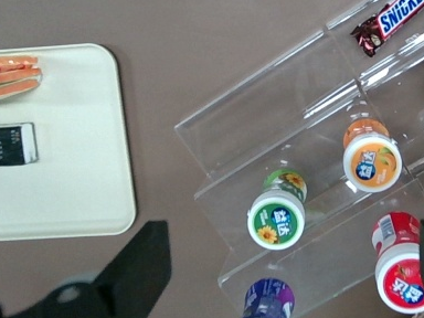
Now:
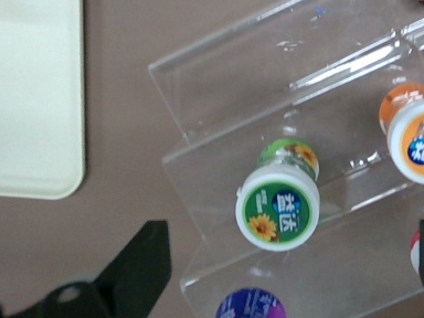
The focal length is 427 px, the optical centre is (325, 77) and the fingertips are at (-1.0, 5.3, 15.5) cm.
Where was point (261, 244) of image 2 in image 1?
[268, 246]
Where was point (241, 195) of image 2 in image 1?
[250, 215]
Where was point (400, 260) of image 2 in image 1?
[368, 246]
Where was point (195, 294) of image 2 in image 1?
[229, 287]
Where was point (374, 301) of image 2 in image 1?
[354, 277]
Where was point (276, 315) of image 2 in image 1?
[286, 294]
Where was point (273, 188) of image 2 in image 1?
[270, 207]
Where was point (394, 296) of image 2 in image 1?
[368, 272]
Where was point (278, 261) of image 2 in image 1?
[283, 257]
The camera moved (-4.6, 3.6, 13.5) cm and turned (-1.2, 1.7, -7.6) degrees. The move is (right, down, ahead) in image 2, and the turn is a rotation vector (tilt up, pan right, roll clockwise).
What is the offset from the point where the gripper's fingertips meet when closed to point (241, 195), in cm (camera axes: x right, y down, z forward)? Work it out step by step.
Match in image 1: (250, 215)
Lens distortion: small, but the parallax is too slight for a reliable depth
Estimated depth ≈ 28.0 cm
Right of the camera = (x - centre x) · depth / focal length = (241 - 325) · 28.0 / 427 = -5.5 cm
Down from the camera = (y - centre y) · depth / focal length = (195 - 77) · 28.0 / 427 = 7.7 cm
Offset = (right, down, depth) - fingertips = (-5.5, 7.7, 28.0) - (-1.0, 5.3, 15.5) = (-4.5, 2.4, 12.5) cm
Would closing now pinch that exact spot? no
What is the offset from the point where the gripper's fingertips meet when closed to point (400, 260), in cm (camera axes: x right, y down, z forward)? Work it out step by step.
Match in image 1: (368, 246)
Lens distortion: small
Without the rotation = (368, 246) rotated by (1.2, -1.7, 7.6) degrees = (333, 239)
Disparity in x = 333 - 400 = -67 px
Pixels from centre = 333 - 325 = 8 px
Depth = (focal length · move right - pixels from centre · move ahead) / disparity = (427 · (-4.6) - 8 · 13.5) / (-67) = (-1964.2 - 108) / (-67) = -2072.2 / (-67) = 30.9 cm
Right of the camera = (x - centre x) · depth / focal length = (400 - 325) · 30.9 / 427 = 5.4 cm
Down from the camera = (y - centre y) · depth / focal length = (260 - 77) · 30.9 / 427 = 13.2 cm
Offset = (right, down, depth) - fingertips = (5.4, 13.2, 30.9) - (-1.0, 5.3, 15.5) = (6.4, 7.9, 15.4) cm
Would closing now pinch that exact spot? no
